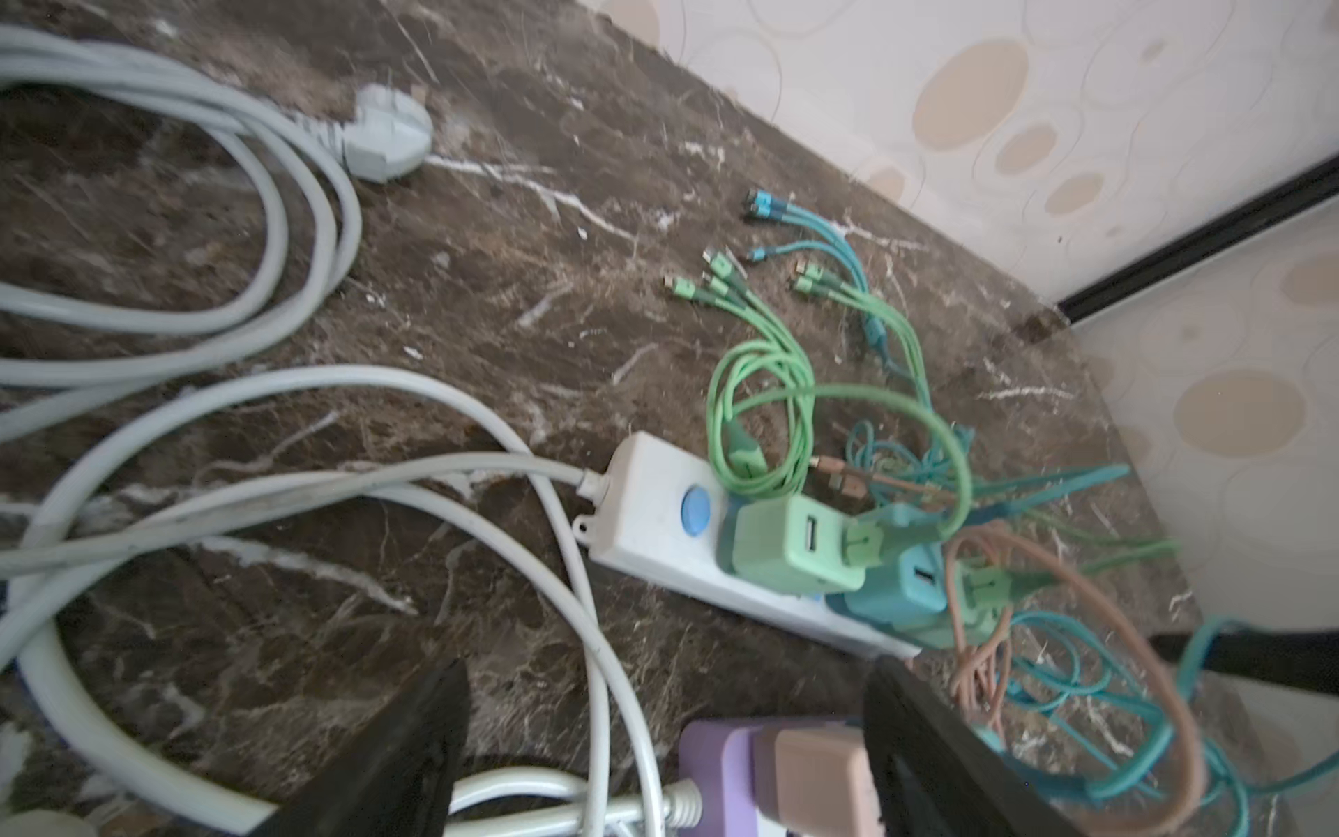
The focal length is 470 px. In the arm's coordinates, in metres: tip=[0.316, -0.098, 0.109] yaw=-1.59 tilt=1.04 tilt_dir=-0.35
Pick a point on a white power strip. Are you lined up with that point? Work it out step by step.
White power strip: at (639, 538)
Going straight down, the gripper lands at: (524, 688)
Offset right in the image ~ 0.032 m
Offset up in the image ~ 0.049 m
Image right, in the arm's axes = (cos(yaw), sin(yaw)) = (cos(-1.59), sin(-1.59)) = (-0.019, -1.000)
Image up, in the arm's axes = (-sin(yaw), cos(yaw)) = (1.000, -0.019)
Move = offset right * image right + offset up * image up = 0.032 * (-0.019, -1.000) + 0.049 * (1.000, -0.019) = (0.048, -0.033) m
Target = tip + move = (0.316, -0.098) + (0.048, -0.033) = (0.364, -0.131) m
Length of the move = sqrt(0.048**2 + (-0.033)**2) = 0.058 m
Lined up (within 0.02 m)? 0.058 >= 0.02, so no
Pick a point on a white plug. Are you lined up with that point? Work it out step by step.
White plug: at (383, 144)
Going straight down, the gripper lands at: (524, 688)
Offset right in the image ~ -0.094 m
Offset up in the image ~ 0.199 m
Image right, in the arm's axes = (cos(yaw), sin(yaw)) = (cos(-1.59), sin(-1.59)) = (-0.019, -1.000)
Image up, in the arm's axes = (-sin(yaw), cos(yaw)) = (1.000, -0.019)
Move = offset right * image right + offset up * image up = -0.094 * (-0.019, -1.000) + 0.199 * (1.000, -0.019) = (0.201, 0.090) m
Target = tip + move = (0.316, -0.098) + (0.201, 0.090) = (0.517, -0.008) m
Length of the move = sqrt(0.201**2 + 0.090**2) = 0.220 m
Lined up (within 0.02 m)? 0.220 >= 0.02, so no
